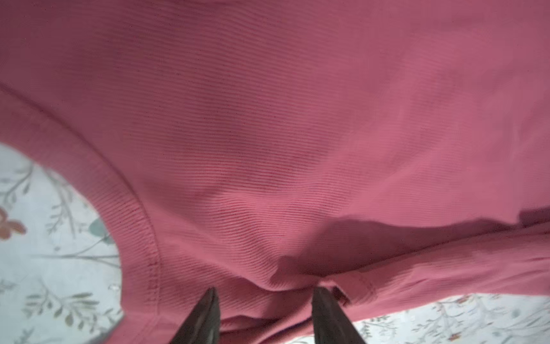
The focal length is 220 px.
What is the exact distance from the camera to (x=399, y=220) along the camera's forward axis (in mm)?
148

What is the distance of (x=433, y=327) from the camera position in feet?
0.787

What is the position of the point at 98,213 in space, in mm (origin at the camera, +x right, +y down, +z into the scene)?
(-90, 20, 107)

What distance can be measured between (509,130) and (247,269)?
0.585 ft

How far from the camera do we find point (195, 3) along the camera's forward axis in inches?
3.24

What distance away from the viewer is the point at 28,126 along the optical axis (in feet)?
0.281

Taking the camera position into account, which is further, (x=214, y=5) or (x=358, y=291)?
(x=358, y=291)

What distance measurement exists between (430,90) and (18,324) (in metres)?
0.269

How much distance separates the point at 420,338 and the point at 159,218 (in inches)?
12.04

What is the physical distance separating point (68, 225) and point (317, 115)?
13.7 centimetres

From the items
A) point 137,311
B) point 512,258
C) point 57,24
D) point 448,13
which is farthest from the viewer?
point 512,258

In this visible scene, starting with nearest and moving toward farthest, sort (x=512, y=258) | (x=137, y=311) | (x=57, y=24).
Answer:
(x=57, y=24)
(x=137, y=311)
(x=512, y=258)

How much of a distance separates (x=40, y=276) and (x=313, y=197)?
0.158 m

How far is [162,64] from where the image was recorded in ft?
0.288

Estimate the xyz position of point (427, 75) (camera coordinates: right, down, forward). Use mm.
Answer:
(76, -45, 111)

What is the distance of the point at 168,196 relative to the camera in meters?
0.111

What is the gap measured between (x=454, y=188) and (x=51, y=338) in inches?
11.02

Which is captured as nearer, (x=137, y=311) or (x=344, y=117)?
(x=344, y=117)

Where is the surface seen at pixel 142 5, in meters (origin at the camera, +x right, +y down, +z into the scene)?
(-0.049, -0.057, 0.079)

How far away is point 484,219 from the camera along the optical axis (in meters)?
0.164

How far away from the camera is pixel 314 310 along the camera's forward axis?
8.8 cm

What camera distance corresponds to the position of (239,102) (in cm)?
9.9
